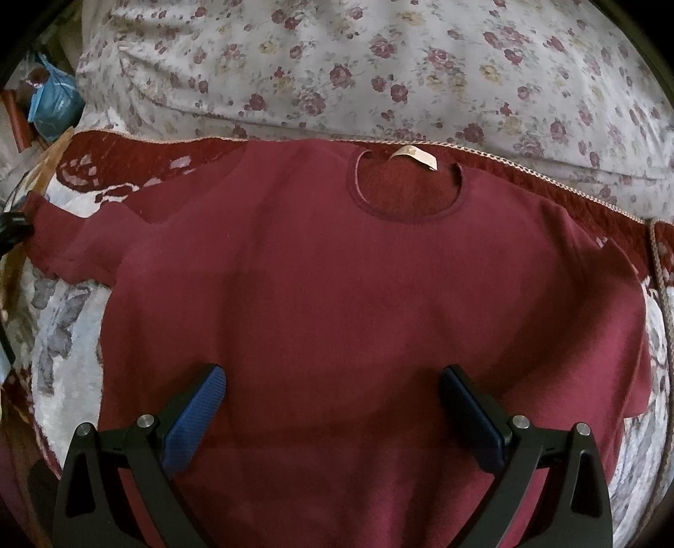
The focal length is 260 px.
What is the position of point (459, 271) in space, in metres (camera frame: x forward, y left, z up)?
(0.142, -0.076, 0.011)

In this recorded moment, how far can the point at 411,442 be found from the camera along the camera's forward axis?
0.10 meters

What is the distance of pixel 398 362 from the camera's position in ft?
0.38

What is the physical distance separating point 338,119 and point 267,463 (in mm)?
318

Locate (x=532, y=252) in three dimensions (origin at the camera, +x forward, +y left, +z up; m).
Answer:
(0.146, -0.145, 0.028)

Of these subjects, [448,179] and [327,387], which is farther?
[448,179]

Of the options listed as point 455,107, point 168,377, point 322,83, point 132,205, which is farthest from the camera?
point 322,83

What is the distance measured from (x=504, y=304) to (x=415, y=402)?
0.08 metres

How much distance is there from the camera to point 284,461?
94mm

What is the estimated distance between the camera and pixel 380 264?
0.15 meters

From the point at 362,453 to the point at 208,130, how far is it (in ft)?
1.35

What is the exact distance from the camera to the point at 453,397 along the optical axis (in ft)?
0.31

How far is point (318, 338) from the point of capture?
12.4 centimetres

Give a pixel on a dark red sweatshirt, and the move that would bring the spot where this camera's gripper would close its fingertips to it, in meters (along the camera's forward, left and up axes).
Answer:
(337, 295), offset (0.007, -0.001, 0.034)

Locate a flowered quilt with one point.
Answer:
[379, 63]

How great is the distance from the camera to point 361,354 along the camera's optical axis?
0.12 metres

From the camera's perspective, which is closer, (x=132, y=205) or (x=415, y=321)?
(x=415, y=321)

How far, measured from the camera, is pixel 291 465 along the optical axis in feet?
0.31

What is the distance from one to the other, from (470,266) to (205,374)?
6.08 inches
